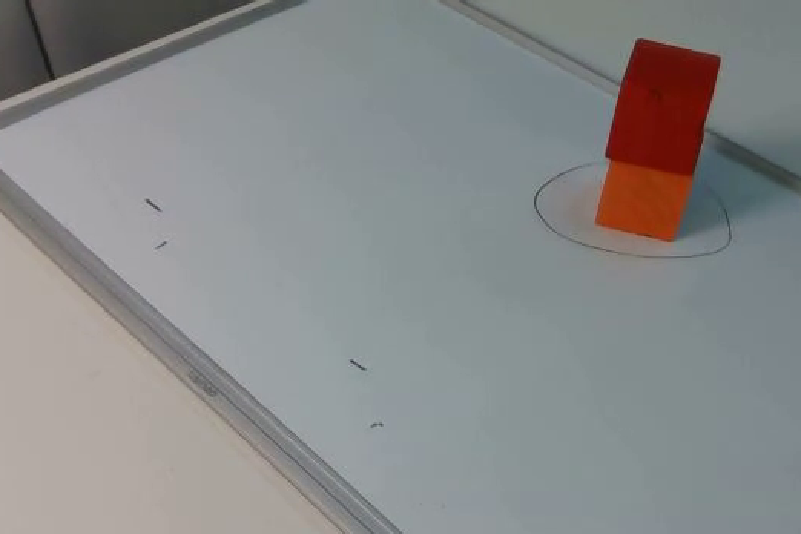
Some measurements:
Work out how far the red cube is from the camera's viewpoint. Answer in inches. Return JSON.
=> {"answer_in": 20.3}
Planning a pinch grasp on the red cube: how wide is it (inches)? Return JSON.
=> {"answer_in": 1.9}
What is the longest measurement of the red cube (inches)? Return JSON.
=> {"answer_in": 2.6}
